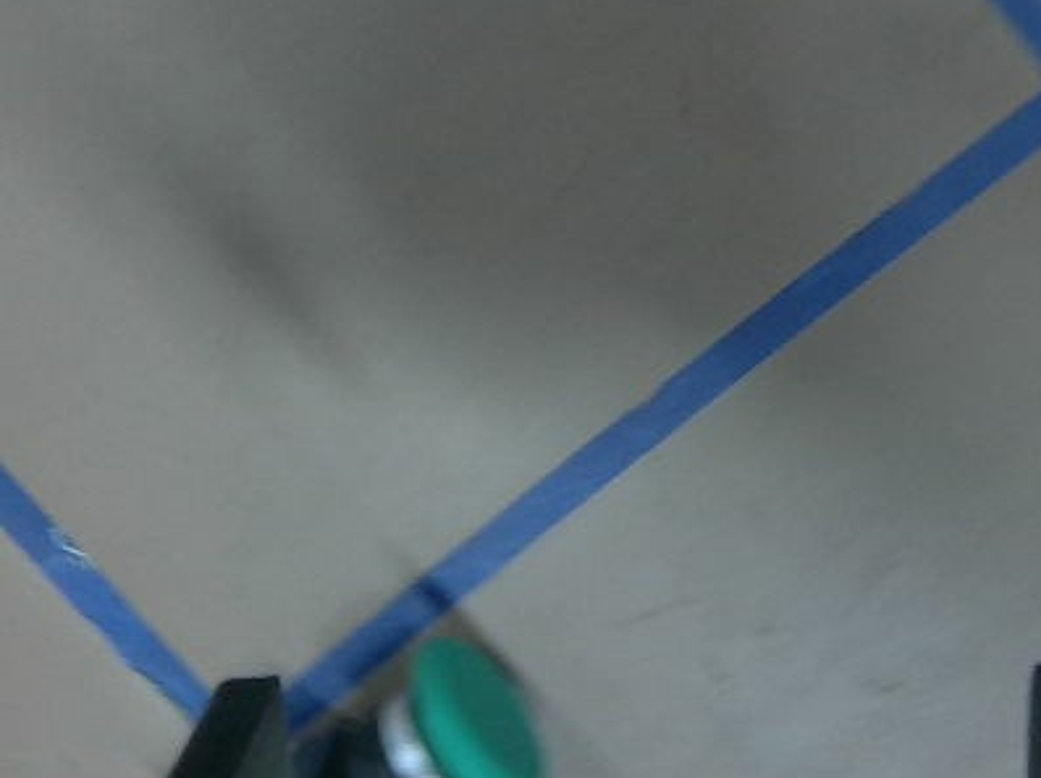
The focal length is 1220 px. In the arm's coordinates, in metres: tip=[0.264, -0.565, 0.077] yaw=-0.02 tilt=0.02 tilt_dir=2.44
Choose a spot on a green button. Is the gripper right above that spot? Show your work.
Green button: at (473, 719)
Where the gripper would land: (622, 499)
Error right in the image ≈ -0.031 m
Error up in the image ≈ -0.044 m
Image right, in the arm's axes = (cos(yaw), sin(yaw)) = (cos(-0.02), sin(-0.02)) = (1.000, -0.020)
Image up, in the arm's axes = (-sin(yaw), cos(yaw)) = (0.020, 1.000)
Move = error right × image right + error up × image up = -0.031 × (1.000, -0.020) + (-0.044) × (0.020, 1.000) = (-0.032, -0.043) m
New position = tip + move = (0.264, -0.565) + (-0.032, -0.043) = (0.232, -0.608) m
Length of the move = √((-0.032)² + (-0.043)²) = 0.054 m
Lined up (within 0.02 m)? 0.054 ≥ 0.02, so no
